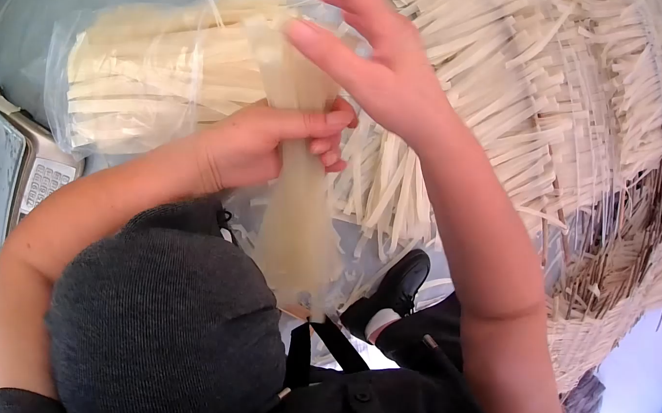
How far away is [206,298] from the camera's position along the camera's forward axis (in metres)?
0.139

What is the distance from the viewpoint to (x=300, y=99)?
0.696 feet

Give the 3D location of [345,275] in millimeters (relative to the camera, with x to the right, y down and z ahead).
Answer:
(36, 153, 659)

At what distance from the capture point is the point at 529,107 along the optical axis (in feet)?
1.751

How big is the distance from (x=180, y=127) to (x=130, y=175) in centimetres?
16.1

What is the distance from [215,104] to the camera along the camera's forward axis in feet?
1.080

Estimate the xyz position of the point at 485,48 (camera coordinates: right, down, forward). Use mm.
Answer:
(342, -310, 500)

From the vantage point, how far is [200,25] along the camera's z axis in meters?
0.304

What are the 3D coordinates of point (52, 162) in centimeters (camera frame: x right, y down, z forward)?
(-49.7, -7.1, 36.1)

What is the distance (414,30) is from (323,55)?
65 millimetres

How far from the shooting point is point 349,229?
2.002 ft

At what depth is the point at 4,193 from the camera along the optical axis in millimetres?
302

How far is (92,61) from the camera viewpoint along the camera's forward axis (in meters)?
0.267

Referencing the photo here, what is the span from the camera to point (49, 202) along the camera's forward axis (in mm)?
160
